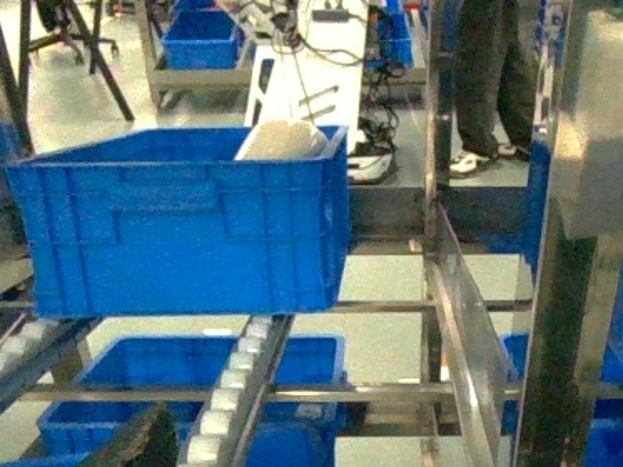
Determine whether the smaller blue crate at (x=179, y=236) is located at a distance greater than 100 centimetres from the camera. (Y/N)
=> N.
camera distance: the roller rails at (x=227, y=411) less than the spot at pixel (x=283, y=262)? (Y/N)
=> Y.
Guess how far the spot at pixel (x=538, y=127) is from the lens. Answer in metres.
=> 0.328 metres.
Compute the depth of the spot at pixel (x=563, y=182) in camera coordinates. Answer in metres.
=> 0.274 metres.
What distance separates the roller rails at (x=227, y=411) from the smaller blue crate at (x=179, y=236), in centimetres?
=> 21.4 centimetres.
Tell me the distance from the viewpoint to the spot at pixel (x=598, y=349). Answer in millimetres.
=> 305 millimetres.
